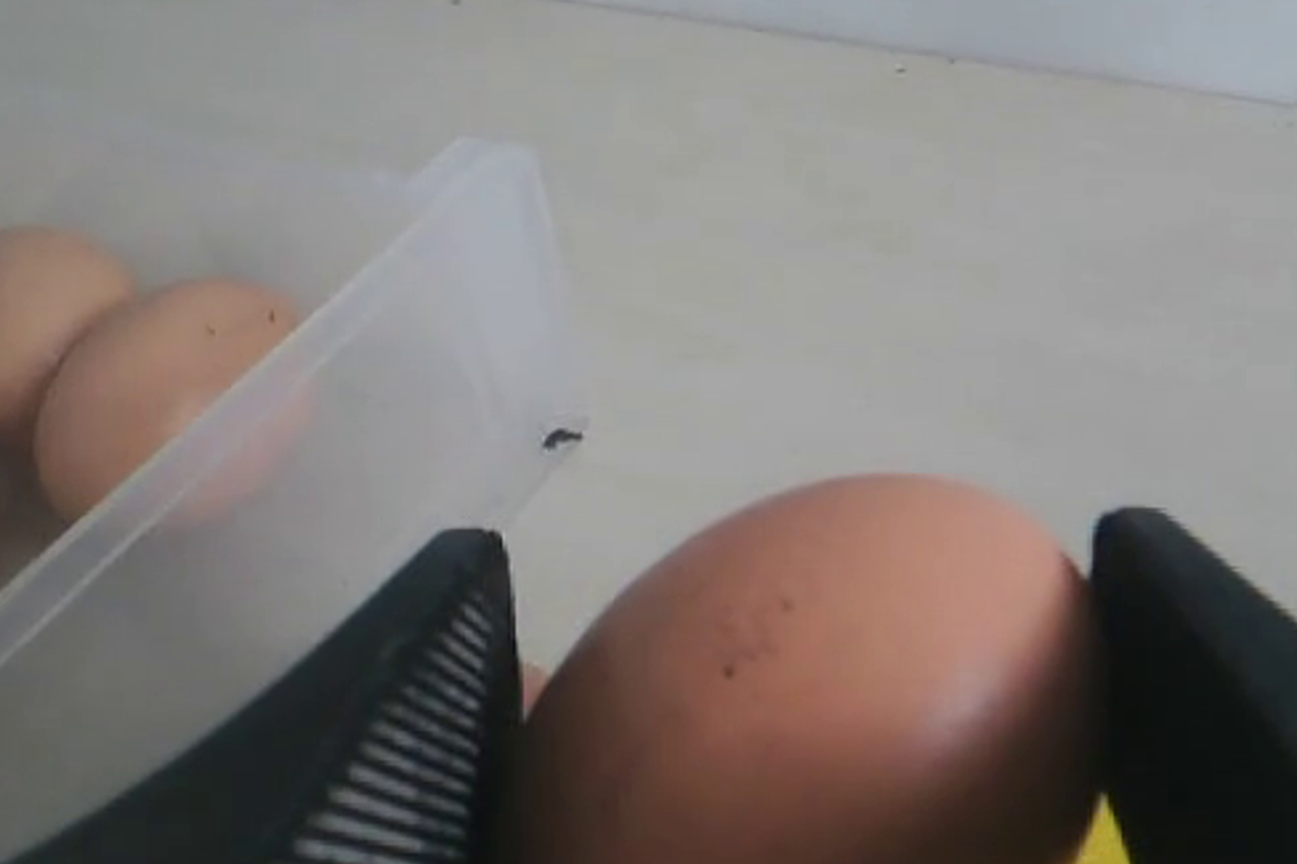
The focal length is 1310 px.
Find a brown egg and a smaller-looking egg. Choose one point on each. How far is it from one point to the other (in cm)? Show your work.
Brown egg: at (822, 729), depth ≈ 8.8 cm
Smaller-looking egg: at (166, 354), depth ≈ 24.6 cm
Gap in the image plane ≈ 11.8 cm
Depth gap = 24.6 - 8.8 = 15.8 cm
Distance = sqrt(gap in the image plane^2 + depth gap^2) = sqrt(11.8^2 + 15.8^2) = 19.7 cm
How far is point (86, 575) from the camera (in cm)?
18.6
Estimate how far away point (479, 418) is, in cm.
27.8
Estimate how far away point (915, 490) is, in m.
0.111
